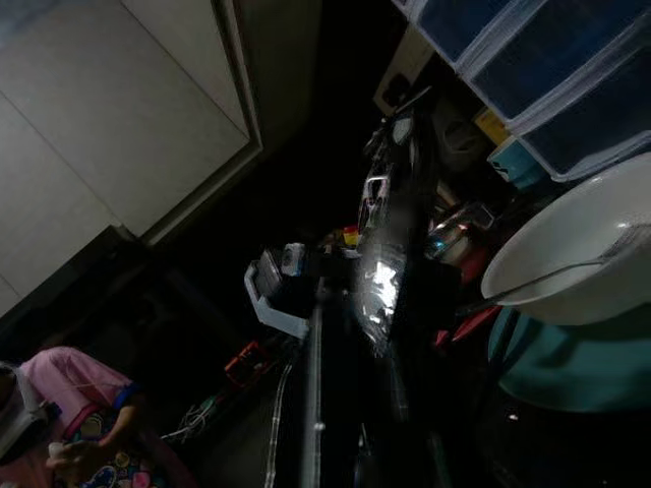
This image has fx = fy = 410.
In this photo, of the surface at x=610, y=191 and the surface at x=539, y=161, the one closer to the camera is the surface at x=610, y=191.
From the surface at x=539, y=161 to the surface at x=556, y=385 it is 39.2 centimeters.
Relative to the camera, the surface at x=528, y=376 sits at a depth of 27.6 centimeters.
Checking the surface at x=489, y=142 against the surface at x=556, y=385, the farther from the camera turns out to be the surface at x=489, y=142.
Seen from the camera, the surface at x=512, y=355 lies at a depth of 31.0 centimeters.
